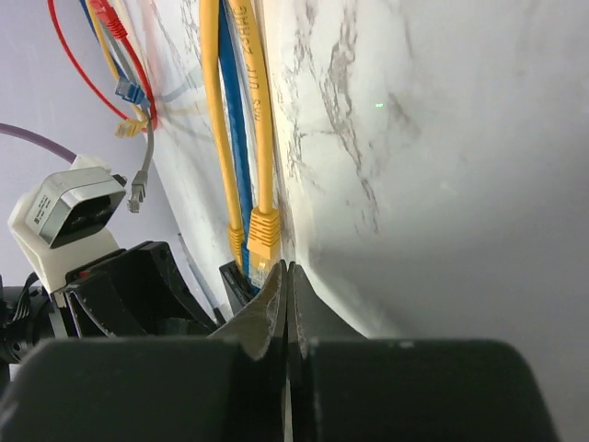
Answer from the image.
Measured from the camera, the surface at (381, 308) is 115 mm away.
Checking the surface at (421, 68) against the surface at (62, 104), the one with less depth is the surface at (421, 68).
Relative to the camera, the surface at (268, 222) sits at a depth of 149 mm.
